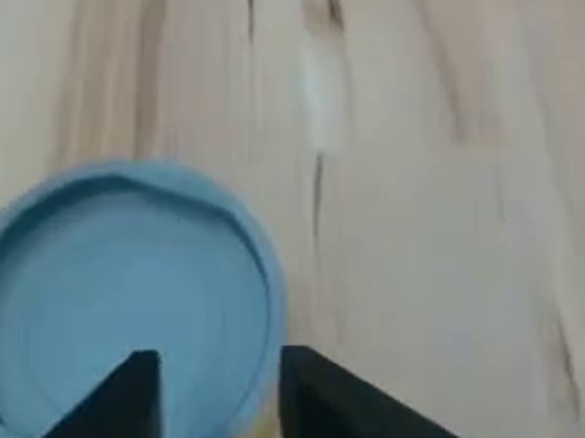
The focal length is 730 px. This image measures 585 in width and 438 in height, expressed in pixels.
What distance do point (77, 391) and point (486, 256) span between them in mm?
93

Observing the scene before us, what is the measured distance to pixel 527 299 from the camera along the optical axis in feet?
0.54

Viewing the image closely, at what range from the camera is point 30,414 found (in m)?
0.12

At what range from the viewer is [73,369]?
128 millimetres

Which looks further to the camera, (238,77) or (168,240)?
(238,77)

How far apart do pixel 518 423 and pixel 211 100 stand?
3.99 inches

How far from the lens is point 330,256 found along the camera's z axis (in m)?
0.17

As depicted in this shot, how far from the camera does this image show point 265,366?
12.5 centimetres

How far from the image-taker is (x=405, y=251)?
0.17m

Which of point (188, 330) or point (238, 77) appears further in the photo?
point (238, 77)

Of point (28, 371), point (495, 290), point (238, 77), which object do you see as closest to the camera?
point (28, 371)

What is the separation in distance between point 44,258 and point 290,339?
0.06 metres

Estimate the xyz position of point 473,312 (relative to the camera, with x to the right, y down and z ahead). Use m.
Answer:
(0.037, 0.020, 0.163)

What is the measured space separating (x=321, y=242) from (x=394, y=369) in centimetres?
3.2

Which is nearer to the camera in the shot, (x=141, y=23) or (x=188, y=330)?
(x=188, y=330)

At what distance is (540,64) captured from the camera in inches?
7.42

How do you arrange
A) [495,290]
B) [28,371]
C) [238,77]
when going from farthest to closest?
[238,77]
[495,290]
[28,371]

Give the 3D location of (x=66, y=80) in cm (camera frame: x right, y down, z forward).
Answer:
(-6.0, -3.7, 19.0)

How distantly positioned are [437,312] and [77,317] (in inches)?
3.01

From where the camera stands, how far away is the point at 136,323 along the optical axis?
0.13 meters

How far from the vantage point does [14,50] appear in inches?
7.68

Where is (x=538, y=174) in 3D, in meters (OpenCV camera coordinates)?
(0.053, -0.009, 0.176)

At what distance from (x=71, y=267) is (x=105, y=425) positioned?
65mm
